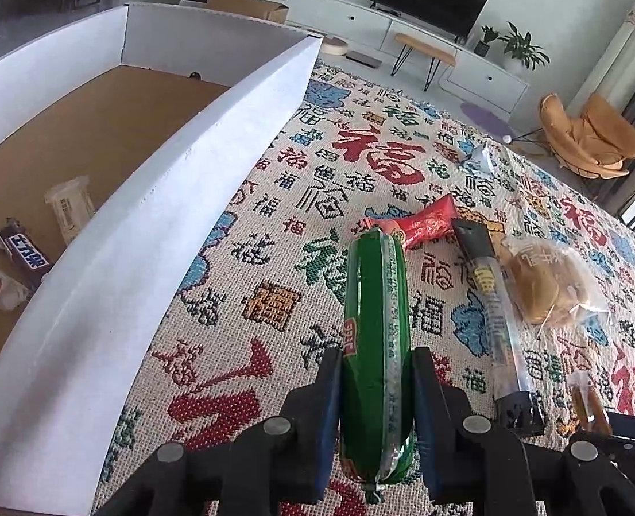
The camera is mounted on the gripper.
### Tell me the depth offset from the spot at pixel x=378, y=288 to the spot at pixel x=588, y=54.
177 cm

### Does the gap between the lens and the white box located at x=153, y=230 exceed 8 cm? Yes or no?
Yes

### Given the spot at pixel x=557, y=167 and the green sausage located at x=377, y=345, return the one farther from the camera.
The spot at pixel x=557, y=167

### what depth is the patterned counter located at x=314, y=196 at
33 cm

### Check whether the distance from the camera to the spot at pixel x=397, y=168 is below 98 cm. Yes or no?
Yes

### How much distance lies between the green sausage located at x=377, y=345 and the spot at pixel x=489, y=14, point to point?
302 cm

